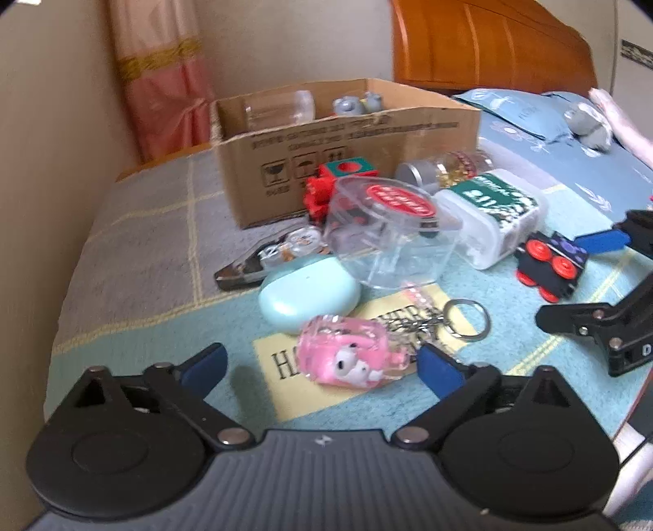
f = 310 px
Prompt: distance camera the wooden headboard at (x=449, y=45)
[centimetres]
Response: 82.4 centimetres

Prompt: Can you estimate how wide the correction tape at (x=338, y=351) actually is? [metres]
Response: 0.031 metres

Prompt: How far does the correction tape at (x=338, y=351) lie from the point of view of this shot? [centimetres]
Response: 12.8 centimetres

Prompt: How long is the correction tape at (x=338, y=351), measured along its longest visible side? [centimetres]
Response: 5.1 centimetres

